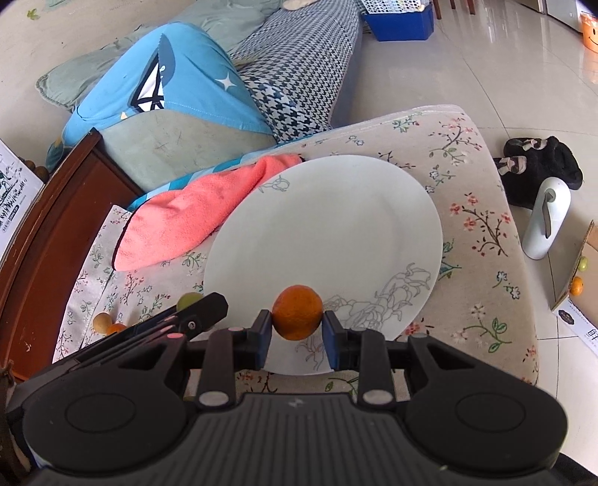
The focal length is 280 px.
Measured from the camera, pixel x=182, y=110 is 33.1 cm away.
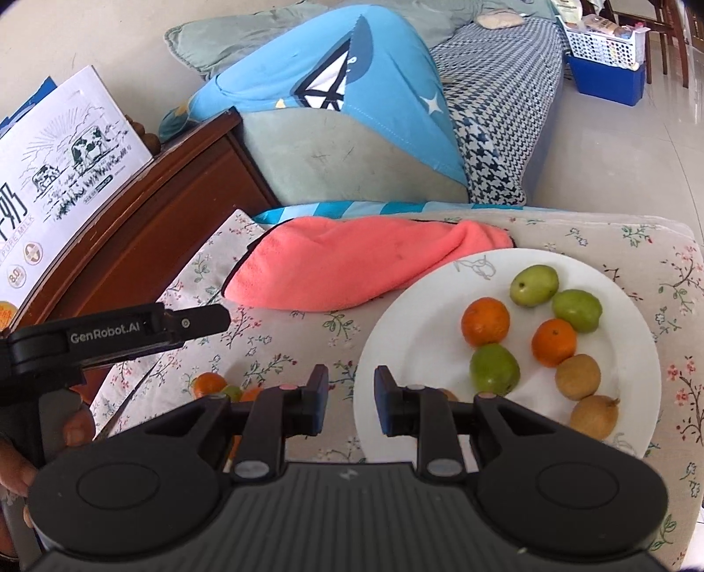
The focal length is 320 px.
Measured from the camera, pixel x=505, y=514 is 4.1 cm away.
